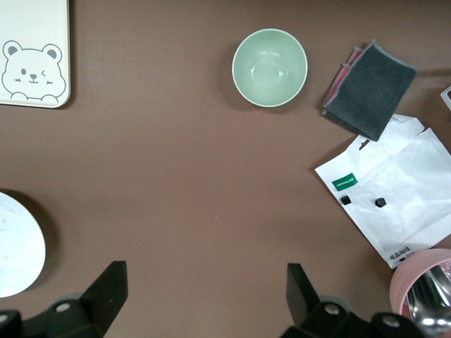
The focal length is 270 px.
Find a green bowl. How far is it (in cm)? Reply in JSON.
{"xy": [270, 59], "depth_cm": 47.2}
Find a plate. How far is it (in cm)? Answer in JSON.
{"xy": [22, 244], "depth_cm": 53.7}
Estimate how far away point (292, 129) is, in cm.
50.6
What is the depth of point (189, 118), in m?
0.504
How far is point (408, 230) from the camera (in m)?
0.532
